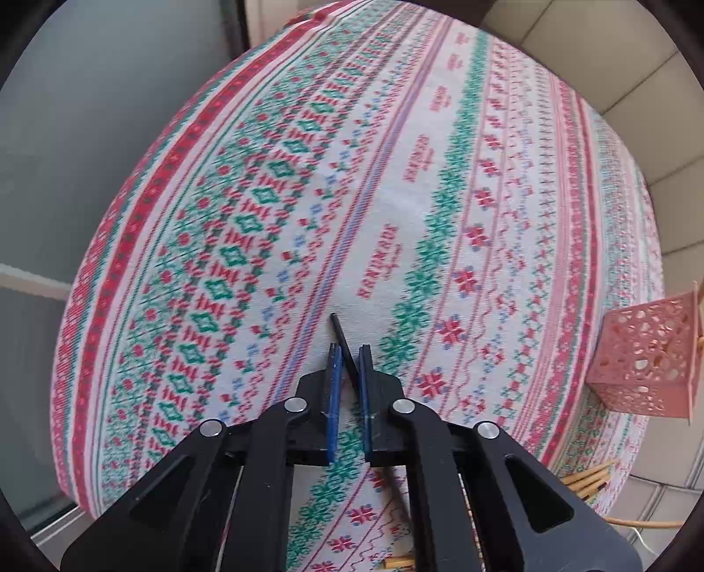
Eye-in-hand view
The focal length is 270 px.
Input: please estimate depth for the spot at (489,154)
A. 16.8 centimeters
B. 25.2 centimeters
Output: A
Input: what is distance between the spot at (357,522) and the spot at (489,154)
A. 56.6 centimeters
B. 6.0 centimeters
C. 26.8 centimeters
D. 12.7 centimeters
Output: C
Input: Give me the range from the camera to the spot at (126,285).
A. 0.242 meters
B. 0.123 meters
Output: B
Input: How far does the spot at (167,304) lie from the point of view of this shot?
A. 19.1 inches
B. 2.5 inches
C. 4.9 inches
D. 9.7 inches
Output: C
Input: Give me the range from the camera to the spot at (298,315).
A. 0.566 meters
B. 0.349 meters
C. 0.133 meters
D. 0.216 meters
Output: C
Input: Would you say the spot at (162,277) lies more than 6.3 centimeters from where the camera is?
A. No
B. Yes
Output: B
